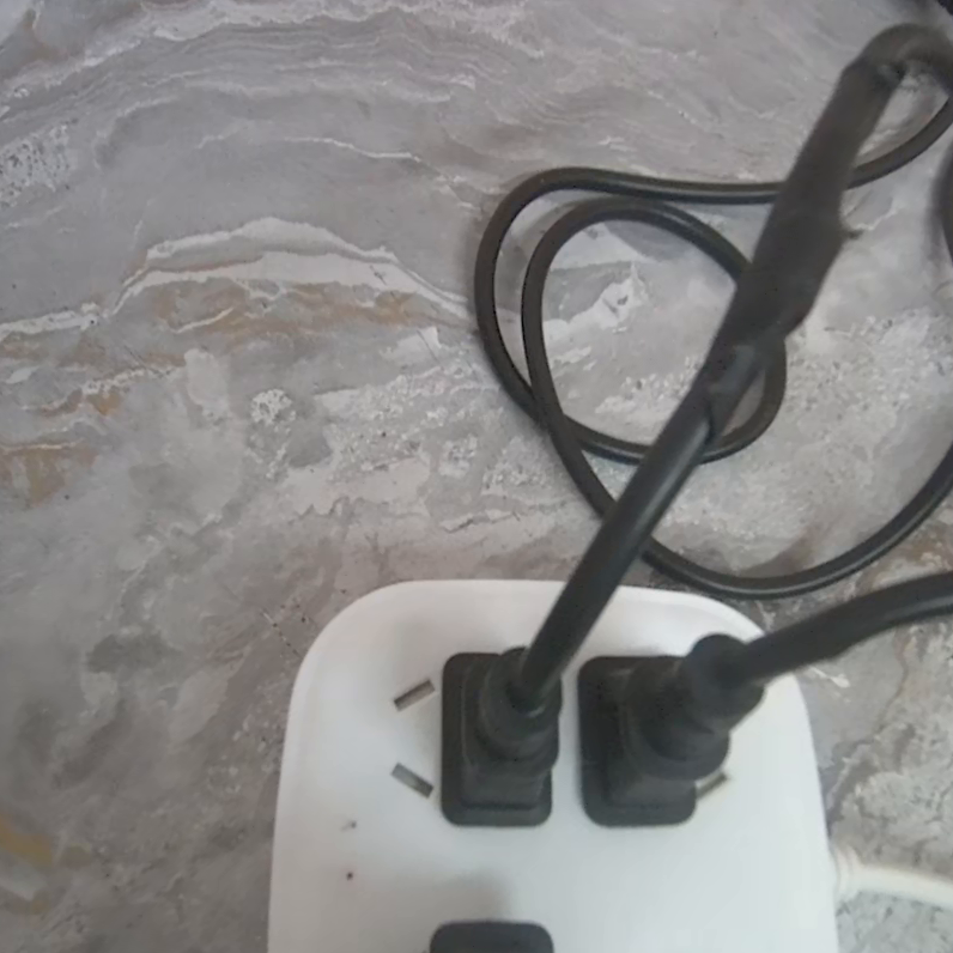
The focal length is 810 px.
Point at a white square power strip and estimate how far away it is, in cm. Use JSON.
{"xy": [691, 926], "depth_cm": 13.3}
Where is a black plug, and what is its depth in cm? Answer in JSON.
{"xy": [515, 751], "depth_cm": 11.6}
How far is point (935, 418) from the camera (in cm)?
20.7
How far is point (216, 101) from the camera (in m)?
0.20
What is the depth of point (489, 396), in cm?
18.7
